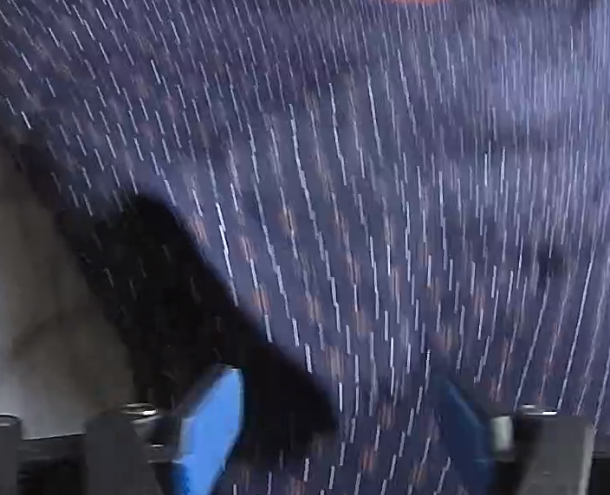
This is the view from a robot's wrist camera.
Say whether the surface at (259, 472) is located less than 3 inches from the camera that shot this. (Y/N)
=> N
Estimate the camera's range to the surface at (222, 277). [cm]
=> The camera is 19 centimeters from the surface at (222, 277).
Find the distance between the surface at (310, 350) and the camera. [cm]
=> 20 centimeters or so.
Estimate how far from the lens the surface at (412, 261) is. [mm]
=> The depth is 226 millimeters.
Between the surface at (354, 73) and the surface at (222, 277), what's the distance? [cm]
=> About 11 centimeters, straight-line.
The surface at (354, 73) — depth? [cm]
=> Depth: 25 centimeters.
